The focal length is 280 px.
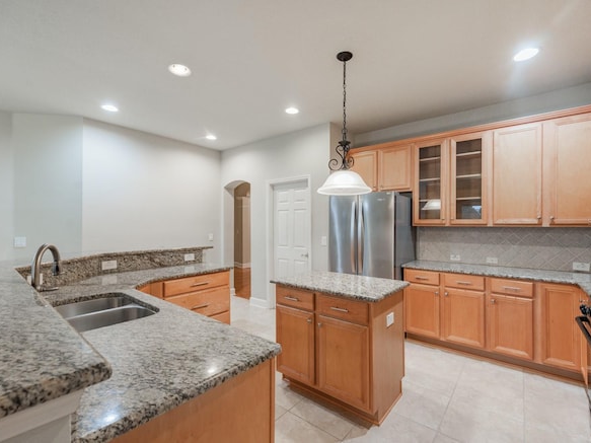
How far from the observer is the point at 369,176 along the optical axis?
3.82m

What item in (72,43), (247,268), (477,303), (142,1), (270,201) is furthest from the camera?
(247,268)

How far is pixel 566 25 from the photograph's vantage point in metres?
1.99

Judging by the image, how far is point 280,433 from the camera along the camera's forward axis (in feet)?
6.28

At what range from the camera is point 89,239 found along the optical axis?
3945 mm

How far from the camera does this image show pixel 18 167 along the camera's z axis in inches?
147

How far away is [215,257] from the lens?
5467 mm

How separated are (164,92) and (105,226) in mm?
2168

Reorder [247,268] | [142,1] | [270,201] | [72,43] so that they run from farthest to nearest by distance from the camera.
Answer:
[247,268], [270,201], [72,43], [142,1]

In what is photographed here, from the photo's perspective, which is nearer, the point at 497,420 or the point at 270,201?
the point at 497,420

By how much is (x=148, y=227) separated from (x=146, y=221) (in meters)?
0.10

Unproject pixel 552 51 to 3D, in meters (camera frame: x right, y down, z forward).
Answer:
(2.10, -1.39, 2.27)

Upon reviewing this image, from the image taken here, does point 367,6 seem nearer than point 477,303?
Yes

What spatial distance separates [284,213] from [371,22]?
9.80 feet

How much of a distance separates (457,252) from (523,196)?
0.97 metres

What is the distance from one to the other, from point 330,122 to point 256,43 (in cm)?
186

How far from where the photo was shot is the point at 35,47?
235 cm

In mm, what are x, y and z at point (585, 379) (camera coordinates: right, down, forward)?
(2320, 1265, 2222)

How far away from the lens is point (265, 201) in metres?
4.76

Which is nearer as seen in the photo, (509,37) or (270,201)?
(509,37)

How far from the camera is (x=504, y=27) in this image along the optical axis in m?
2.03

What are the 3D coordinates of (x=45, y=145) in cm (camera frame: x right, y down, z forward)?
(-326, -99, 379)

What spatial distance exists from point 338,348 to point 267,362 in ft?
3.66
